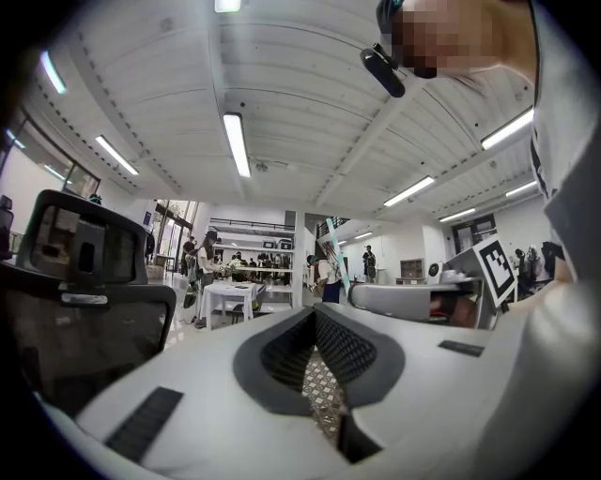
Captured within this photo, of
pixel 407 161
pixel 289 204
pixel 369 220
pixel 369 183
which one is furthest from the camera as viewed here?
pixel 369 220

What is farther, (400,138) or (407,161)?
(407,161)

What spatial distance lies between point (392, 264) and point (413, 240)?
3.370 feet

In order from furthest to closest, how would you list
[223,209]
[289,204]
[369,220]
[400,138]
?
[223,209], [369,220], [289,204], [400,138]

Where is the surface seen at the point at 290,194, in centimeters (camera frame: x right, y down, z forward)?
(-38.2, -105.0, 323.1)

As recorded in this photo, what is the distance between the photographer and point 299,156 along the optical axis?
2.025m

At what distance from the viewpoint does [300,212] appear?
333.5 centimetres

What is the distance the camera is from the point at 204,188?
9.170 ft

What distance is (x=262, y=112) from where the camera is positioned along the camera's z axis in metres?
1.272

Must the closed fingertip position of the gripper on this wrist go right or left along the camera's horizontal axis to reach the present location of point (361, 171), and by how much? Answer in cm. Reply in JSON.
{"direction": "right", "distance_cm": 96.1}

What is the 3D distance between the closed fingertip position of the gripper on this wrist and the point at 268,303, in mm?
3079

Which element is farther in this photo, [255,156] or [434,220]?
[434,220]

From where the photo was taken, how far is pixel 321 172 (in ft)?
7.732

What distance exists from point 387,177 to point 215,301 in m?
3.525

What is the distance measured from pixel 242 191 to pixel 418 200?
162.95 inches

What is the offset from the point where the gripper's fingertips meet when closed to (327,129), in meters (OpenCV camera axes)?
(0.250, -1.444, 1.416)

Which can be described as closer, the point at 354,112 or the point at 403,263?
the point at 354,112

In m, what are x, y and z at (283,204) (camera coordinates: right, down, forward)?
(-0.577, -0.832, 3.353)

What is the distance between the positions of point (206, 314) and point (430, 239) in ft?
17.471

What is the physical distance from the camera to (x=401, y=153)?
173.8cm

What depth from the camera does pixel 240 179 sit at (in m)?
2.393

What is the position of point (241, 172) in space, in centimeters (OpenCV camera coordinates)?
(-95.9, -97.7, 186.7)

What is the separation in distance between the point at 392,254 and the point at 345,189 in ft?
9.248

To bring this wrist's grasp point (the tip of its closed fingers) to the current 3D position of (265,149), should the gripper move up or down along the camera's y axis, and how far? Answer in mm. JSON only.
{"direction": "up", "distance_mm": 1393}

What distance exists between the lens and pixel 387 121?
1.169 metres

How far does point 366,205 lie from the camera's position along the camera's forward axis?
3654mm

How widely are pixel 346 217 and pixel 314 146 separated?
2299 millimetres
